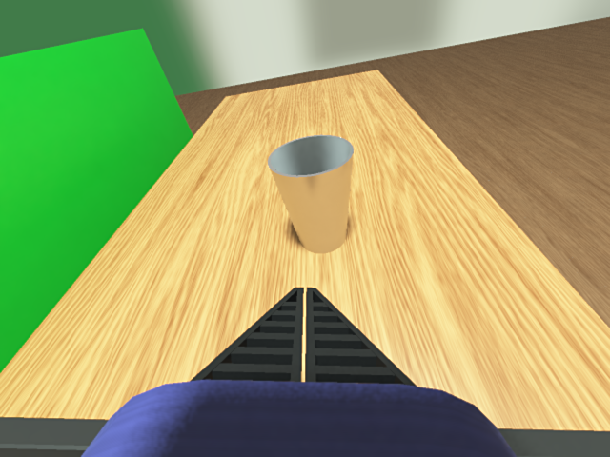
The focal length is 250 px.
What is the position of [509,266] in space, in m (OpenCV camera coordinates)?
(0.197, 0.036, 0.244)

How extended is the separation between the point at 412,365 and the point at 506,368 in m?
0.065

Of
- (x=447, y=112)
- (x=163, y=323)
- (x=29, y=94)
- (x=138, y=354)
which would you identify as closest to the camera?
(x=138, y=354)

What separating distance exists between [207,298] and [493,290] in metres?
0.280

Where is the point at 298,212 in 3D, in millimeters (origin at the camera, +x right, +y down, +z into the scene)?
(-6, -15, 248)

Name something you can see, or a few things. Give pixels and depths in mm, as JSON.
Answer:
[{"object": "cup", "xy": [316, 192], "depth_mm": 223}]

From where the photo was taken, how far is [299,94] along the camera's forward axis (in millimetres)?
781

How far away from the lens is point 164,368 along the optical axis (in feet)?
0.736

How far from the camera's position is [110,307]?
28.5cm

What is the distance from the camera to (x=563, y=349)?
0.187 metres

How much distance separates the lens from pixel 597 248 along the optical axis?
0.999 m

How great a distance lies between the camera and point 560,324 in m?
0.200

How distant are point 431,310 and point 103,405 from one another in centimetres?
29.0

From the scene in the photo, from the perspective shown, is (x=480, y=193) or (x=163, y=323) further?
(x=480, y=193)

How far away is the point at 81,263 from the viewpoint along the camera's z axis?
20.59 inches

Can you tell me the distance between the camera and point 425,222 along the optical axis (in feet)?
0.996

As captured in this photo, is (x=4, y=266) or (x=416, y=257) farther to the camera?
(x=4, y=266)

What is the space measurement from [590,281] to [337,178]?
1.234 metres
